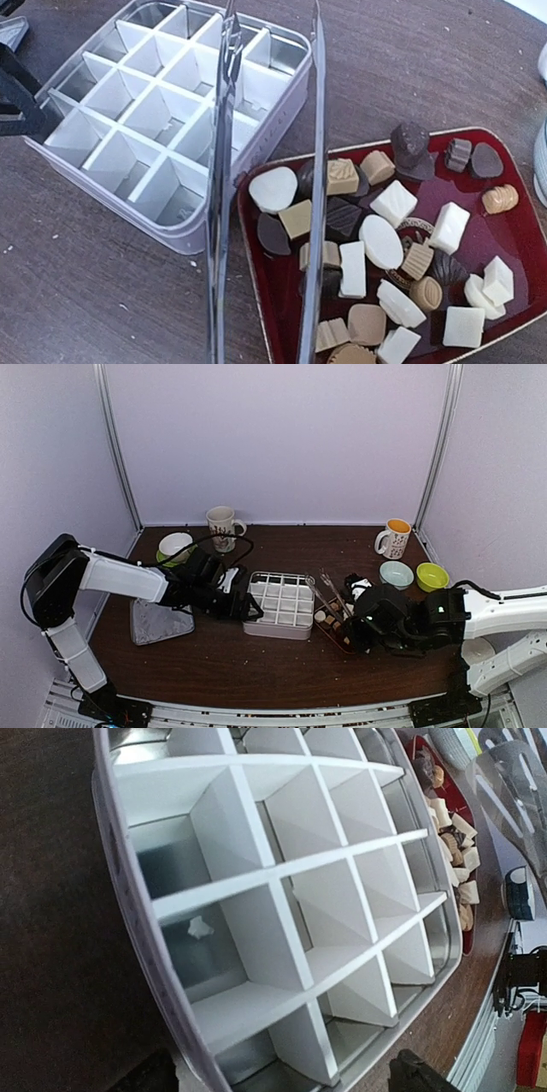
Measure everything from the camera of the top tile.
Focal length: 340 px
Prompt: Work out how far the red tray at pixel 512,235 is from the tin at pixel 180,235. A rough figure will do.
Response: approximately 26 cm

Prompt: At what distance from the camera does the red tray at pixel 512,235 appear? A rough figure will do.
Response: approximately 23 cm

Prompt: Roughly how long would you say the chocolate at pixel 383,243 is? A rough figure will do.
Response: approximately 4 cm

Prompt: At what distance from the camera does the chocolate at pixel 383,243 appear? A rough figure will do.
Response: approximately 22 cm

